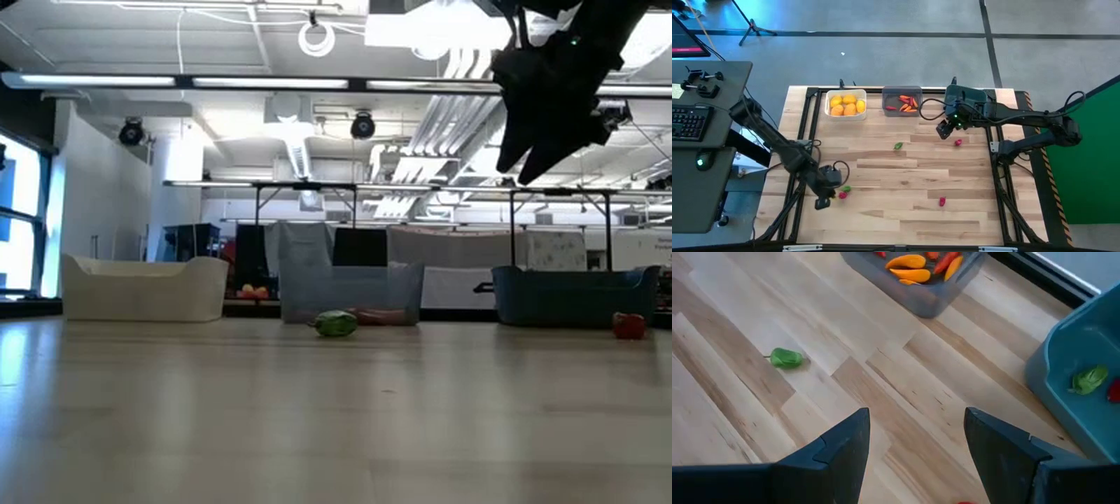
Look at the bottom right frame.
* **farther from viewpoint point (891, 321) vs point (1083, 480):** Point (891, 321)
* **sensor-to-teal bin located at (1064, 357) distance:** 27.1 cm
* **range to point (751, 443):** 28.0 cm
